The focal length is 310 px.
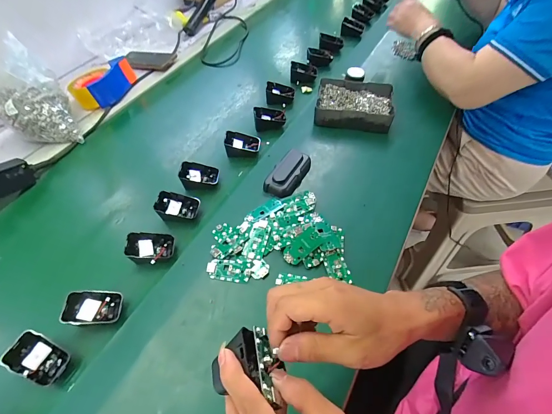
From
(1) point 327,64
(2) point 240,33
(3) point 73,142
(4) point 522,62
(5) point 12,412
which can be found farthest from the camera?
(2) point 240,33

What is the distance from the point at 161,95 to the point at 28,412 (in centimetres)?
73.4

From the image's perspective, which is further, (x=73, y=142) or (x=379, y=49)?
(x=379, y=49)

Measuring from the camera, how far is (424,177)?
58.4 cm

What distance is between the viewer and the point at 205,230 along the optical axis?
516mm

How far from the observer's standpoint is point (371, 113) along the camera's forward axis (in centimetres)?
63.7

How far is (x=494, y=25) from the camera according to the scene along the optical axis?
0.68 m

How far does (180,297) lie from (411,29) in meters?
0.85

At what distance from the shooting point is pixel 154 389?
382mm

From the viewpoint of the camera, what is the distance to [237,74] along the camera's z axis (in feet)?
2.95

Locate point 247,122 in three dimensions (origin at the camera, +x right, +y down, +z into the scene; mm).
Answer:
(-63, -191, 697)

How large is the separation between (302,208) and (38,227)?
0.53 m

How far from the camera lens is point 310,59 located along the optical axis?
779 millimetres

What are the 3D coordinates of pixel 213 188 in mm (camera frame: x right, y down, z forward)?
(-115, -33, 570)

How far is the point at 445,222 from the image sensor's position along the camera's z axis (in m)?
1.03

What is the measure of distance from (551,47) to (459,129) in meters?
0.24

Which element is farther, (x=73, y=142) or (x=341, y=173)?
(x=73, y=142)

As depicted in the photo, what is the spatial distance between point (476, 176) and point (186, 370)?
75.9cm

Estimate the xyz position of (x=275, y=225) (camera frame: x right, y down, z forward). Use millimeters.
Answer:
(0, 30, 498)

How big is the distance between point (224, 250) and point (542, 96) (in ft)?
2.28

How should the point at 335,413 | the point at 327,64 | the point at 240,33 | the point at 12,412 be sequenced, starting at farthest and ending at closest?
the point at 240,33, the point at 327,64, the point at 12,412, the point at 335,413

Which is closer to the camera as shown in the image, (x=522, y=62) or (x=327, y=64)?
(x=522, y=62)

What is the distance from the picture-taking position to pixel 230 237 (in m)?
0.49
